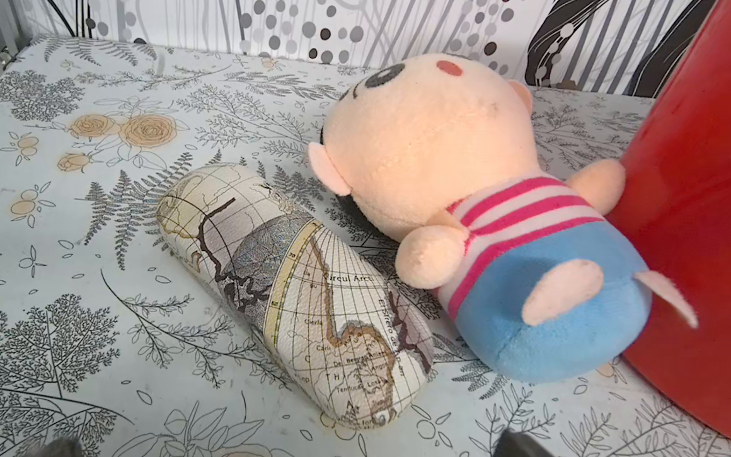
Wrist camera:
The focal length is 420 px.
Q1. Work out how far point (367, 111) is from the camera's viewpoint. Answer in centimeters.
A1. I'd say 21.0 cm.

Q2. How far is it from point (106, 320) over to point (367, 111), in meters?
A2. Best guess: 0.160 m.

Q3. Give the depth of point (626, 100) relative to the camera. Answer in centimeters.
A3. It's roughly 48.4 cm from the lens.

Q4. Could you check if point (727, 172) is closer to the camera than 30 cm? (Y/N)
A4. Y

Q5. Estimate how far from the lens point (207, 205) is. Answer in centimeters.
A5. It's about 20.7 cm away.

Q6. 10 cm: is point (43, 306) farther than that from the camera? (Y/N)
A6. Y

